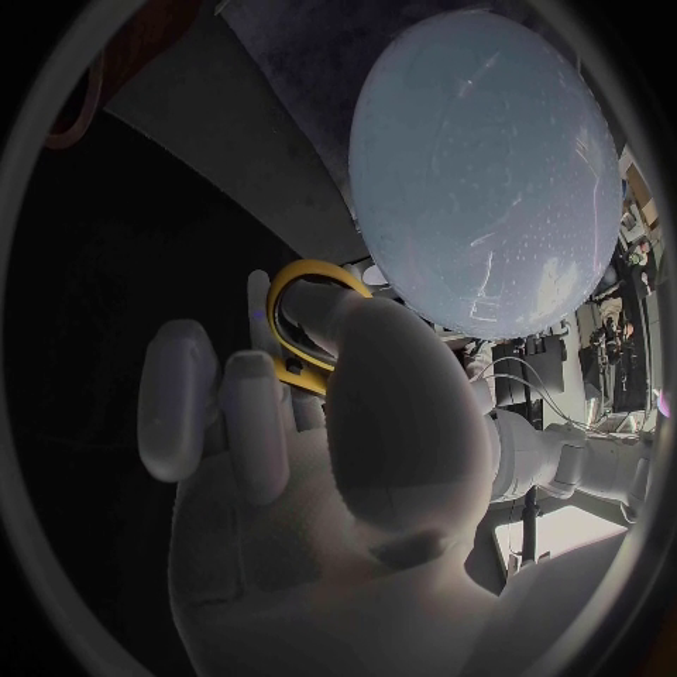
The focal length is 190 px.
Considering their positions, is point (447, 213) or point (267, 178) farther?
point (267, 178)

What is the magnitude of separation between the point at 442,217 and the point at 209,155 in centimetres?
22.7

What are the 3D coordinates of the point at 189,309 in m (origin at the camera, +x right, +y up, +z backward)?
(-0.370, 0.058, -0.405)

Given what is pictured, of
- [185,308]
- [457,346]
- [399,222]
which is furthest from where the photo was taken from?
[457,346]

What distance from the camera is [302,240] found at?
0.289 m

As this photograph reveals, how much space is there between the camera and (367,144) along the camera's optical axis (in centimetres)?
7.6

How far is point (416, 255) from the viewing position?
0.275ft

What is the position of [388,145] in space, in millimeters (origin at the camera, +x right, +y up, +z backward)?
(24, 68, -65)

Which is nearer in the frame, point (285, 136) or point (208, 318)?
point (285, 136)

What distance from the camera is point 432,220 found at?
67 mm

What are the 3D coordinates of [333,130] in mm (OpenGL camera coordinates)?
(0, 163, -144)

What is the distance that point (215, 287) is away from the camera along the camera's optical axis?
0.476m

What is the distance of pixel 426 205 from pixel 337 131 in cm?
14.7

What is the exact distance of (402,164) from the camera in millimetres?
64

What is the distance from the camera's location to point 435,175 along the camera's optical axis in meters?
0.056

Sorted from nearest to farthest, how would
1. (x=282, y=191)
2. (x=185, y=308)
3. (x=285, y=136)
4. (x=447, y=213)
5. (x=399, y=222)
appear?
(x=447, y=213) → (x=399, y=222) → (x=285, y=136) → (x=282, y=191) → (x=185, y=308)

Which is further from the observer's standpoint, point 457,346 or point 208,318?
point 457,346

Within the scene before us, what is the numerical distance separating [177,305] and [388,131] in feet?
1.655

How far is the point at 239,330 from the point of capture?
0.548 metres

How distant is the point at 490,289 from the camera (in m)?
0.065

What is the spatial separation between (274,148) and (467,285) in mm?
205

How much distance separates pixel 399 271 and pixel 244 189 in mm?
209

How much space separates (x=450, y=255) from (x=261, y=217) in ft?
0.815
